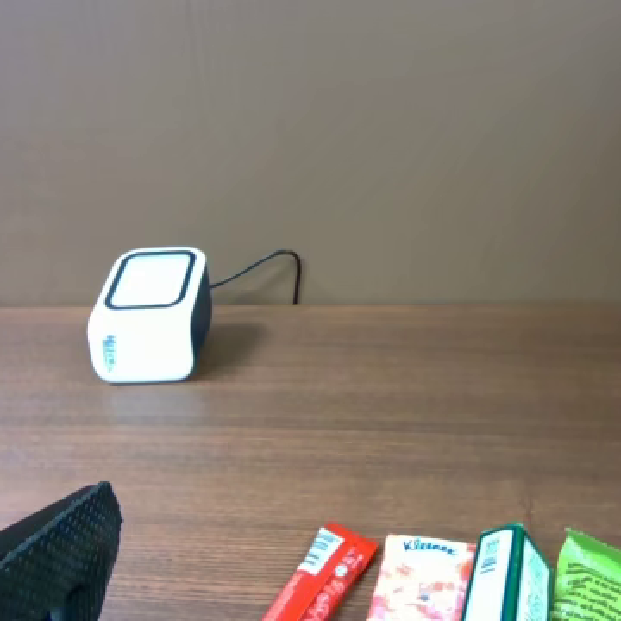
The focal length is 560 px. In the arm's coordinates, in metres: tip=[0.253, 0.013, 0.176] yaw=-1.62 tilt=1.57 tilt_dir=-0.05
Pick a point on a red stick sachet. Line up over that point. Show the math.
Red stick sachet: at (342, 552)
Going straight down, the gripper lands: below the image
Error right in the image ≈ -0.030 m
Error up in the image ≈ 0.154 m
Image right, in the arm's axes = (cos(yaw), sin(yaw)) = (cos(-1.62), sin(-1.62)) = (-0.049, -0.999)
Image up, in the arm's axes = (-sin(yaw), cos(yaw)) = (0.999, -0.049)
Move = error right · image right + error up · image up = -0.030 · (-0.049, -0.999) + 0.154 · (0.999, -0.049) = (0.155, 0.022) m
New position = tip + move = (0.253, 0.013) + (0.155, 0.022) = (0.408, 0.035) m
Distance to move = √(0.155² + 0.022²) = 0.157 m
Lined up already (within 0.02 m)? 0.157 ≥ 0.02, so no
